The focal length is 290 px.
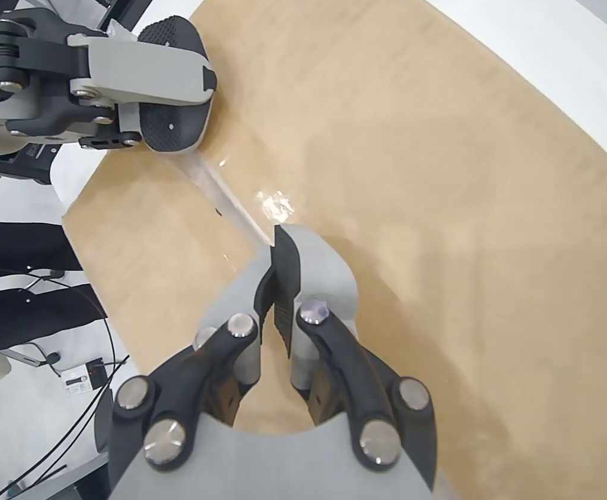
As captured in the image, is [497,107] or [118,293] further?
[118,293]

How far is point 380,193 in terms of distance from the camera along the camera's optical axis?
0.394ft

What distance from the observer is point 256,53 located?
0.446ft

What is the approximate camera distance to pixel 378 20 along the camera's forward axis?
4.59 inches

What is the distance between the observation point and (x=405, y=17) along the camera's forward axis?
0.113 m

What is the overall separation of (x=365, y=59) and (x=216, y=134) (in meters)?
0.081

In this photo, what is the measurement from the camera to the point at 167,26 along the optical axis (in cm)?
12.3

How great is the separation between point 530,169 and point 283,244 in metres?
0.093

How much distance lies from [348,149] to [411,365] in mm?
91

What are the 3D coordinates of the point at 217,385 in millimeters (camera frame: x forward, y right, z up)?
(71, -21, -33)

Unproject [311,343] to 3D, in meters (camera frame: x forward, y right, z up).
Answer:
(0.080, 0.002, -0.026)

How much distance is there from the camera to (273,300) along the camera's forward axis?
0.341ft

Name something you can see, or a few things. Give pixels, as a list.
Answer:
- clear adhesive tape strip (223,192)

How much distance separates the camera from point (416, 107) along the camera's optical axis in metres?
0.114

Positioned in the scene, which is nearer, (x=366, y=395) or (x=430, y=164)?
(x=366, y=395)

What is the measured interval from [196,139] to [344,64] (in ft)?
0.251

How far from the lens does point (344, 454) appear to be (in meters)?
0.060
